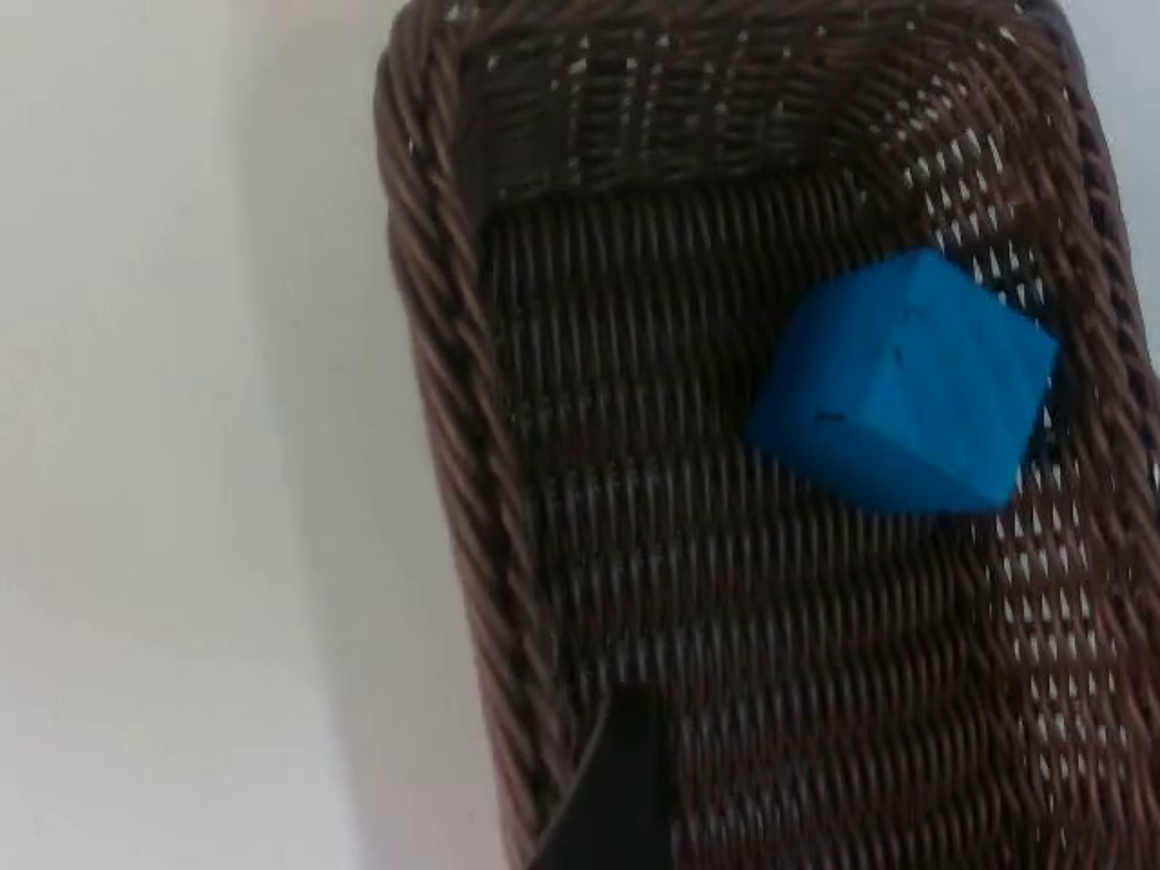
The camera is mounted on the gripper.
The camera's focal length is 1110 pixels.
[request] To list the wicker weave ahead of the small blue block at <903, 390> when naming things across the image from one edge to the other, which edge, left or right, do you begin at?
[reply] left
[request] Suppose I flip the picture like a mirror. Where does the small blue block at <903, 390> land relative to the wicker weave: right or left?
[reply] left
